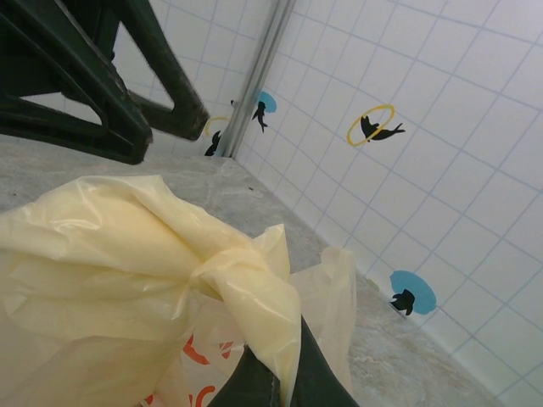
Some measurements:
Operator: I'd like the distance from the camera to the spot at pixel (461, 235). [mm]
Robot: 534
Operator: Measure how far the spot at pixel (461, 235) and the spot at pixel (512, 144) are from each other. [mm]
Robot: 155
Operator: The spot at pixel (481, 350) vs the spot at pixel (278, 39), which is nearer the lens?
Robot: spot at pixel (481, 350)
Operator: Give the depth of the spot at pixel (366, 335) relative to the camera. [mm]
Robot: 485
